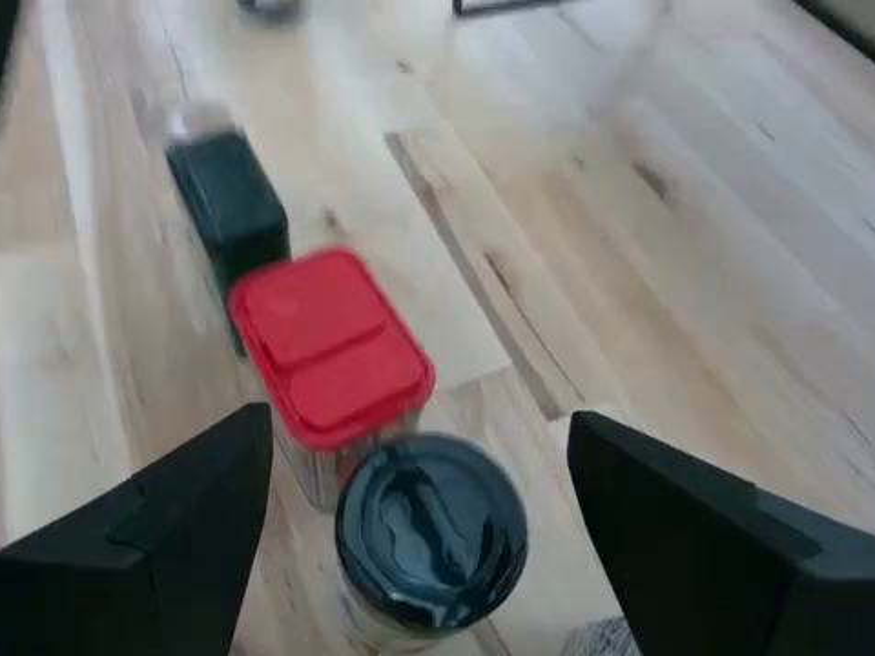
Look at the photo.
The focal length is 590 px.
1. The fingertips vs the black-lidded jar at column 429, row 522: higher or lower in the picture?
Higher.
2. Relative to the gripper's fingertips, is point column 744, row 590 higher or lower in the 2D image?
Lower.
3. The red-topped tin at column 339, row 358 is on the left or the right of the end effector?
Left.
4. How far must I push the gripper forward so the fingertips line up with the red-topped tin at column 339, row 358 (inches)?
2.8 inches.
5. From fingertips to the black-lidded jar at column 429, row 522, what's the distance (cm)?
3.5 centimeters.
